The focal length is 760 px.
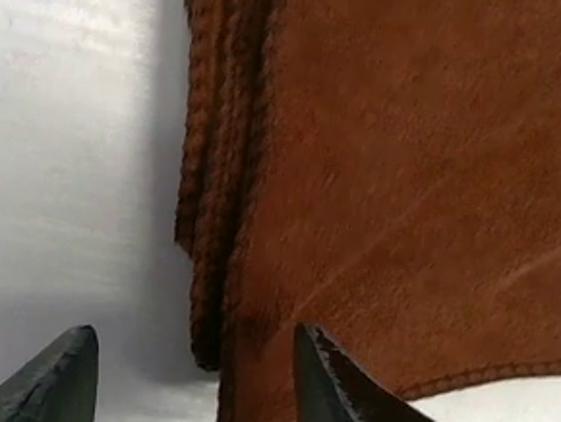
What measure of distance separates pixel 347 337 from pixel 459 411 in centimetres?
4.4

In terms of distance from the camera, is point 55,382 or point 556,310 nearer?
point 55,382

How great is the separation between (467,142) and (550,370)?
70 millimetres

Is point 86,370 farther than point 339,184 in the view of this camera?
No

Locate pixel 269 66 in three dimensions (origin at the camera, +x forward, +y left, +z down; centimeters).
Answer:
(16.7, 0.2, -3.2)

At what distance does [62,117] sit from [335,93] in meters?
0.06

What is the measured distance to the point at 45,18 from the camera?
15.3 cm

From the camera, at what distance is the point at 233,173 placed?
0.17m

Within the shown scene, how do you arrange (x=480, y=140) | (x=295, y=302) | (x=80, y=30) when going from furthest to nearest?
1. (x=480, y=140)
2. (x=295, y=302)
3. (x=80, y=30)

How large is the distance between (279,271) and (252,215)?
0.050ft

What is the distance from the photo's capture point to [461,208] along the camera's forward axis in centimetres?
19.8

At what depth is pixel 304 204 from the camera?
0.579 ft

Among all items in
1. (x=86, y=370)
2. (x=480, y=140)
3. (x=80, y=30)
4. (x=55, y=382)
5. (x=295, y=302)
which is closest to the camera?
(x=55, y=382)

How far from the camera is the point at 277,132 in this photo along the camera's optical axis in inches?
6.72

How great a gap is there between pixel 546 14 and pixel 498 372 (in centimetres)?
9.6

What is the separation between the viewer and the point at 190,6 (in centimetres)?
16.1

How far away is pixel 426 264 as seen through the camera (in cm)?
19.5

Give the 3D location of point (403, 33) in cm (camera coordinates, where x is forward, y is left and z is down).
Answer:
(18.4, -2.9, -4.3)

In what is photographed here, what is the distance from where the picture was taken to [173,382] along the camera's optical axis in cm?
17.5

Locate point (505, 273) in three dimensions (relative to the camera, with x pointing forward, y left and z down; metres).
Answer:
(0.207, -0.061, 0.017)

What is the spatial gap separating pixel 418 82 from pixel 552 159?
1.90 inches

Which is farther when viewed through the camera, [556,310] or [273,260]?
[556,310]

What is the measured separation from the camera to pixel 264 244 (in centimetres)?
17.2
